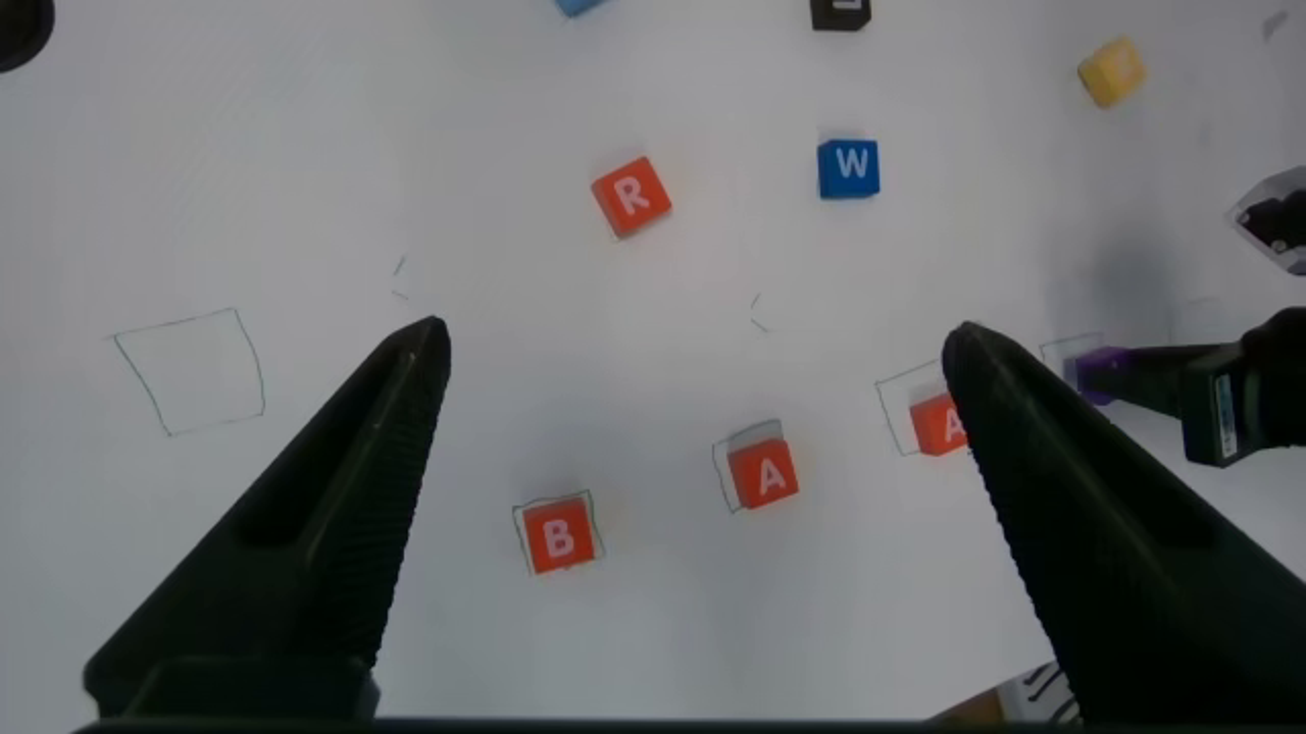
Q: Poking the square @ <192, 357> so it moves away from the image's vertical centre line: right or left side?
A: right
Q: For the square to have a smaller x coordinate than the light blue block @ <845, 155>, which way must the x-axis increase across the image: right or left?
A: right
